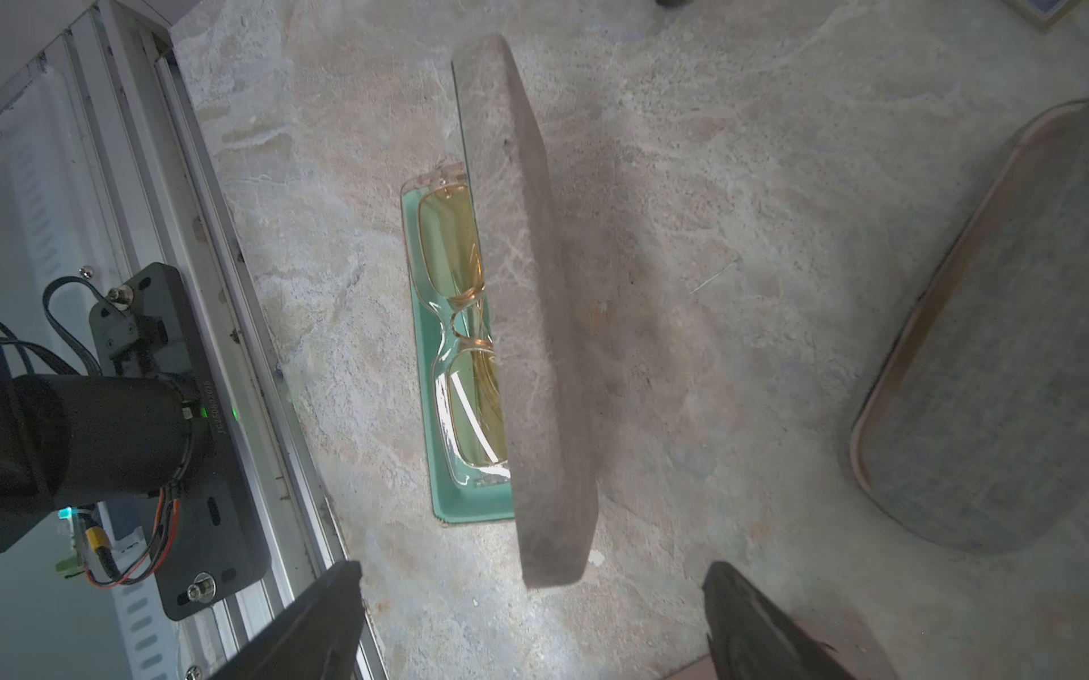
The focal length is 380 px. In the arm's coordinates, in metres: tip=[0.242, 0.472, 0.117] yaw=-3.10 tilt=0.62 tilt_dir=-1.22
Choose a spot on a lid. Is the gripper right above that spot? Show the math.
Lid: at (529, 330)
Spot straight below the gripper: (543, 551)
Offset right in the image ≈ -0.004 m
Offset up in the image ≈ 0.059 m
Image right, in the arm's axes = (cos(yaw), sin(yaw)) = (cos(-3.10), sin(-3.10)) = (-0.999, -0.042)
Image up, in the arm's axes = (-sin(yaw), cos(yaw)) = (0.042, -0.999)
Move = offset right × image right + offset up × image up = -0.004 × (-0.999, -0.042) + 0.059 × (0.042, -0.999) = (0.006, -0.059) m
Target = tip + move = (0.242, 0.472) + (0.006, -0.059) = (0.248, 0.413) m
Distance to move = √(0.006² + (-0.059)²) = 0.059 m
Lined up (within 0.02 m)? 0.059 ≥ 0.02, so no
